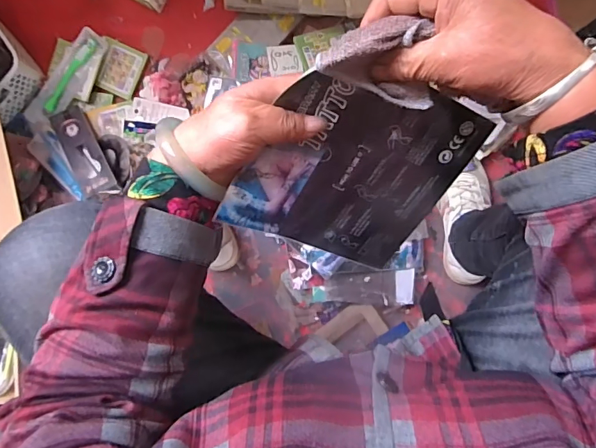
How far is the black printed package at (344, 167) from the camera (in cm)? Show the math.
Endpoints: (431, 89), (340, 256)
True span: about 14.8 cm
Apparent span = sqrt((431 - 340)^2 + (256 - 89)^2) = 190 px
Focal length: about 440 px
Depth = focal length * true span / apparent span = 440 * 14.8 / 190 = 34.3 cm
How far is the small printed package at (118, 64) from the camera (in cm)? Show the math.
Endpoints: (127, 45), (108, 91)
True span: about 9.3 cm
Apparent span = sqrt((127 - 108)^2 + (91 - 45)^2) = 50 px
Depth = focal length * true span / apparent span = 440 * 9.3 / 50 = 81.8 cm
